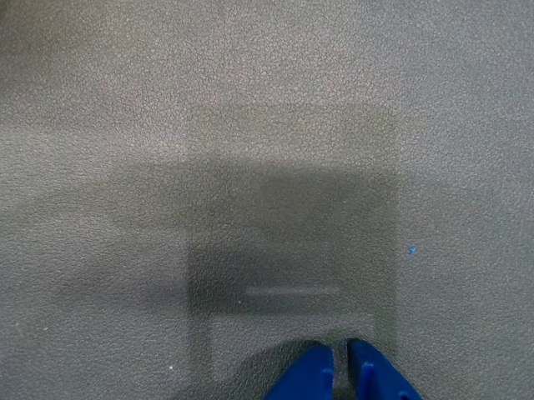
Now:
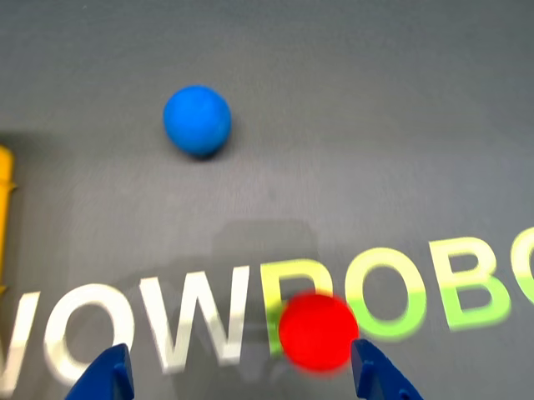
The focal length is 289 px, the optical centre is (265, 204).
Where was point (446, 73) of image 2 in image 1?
out of view
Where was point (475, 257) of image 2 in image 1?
out of view
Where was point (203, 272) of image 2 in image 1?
out of view
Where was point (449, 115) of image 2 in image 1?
out of view
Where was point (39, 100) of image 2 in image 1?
out of view
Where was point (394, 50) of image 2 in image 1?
out of view
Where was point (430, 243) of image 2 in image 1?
out of view
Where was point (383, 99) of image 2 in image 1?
out of view
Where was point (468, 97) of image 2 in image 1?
out of view
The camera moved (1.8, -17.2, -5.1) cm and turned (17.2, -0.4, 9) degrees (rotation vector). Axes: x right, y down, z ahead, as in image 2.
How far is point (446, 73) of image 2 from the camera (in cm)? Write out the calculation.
In image 1: out of view, so can't triangulate
Depth by eye ≈ 25.3 cm
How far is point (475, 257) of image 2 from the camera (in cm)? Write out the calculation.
In image 1: out of view, so can't triangulate
Depth by eye ≈ 21.1 cm
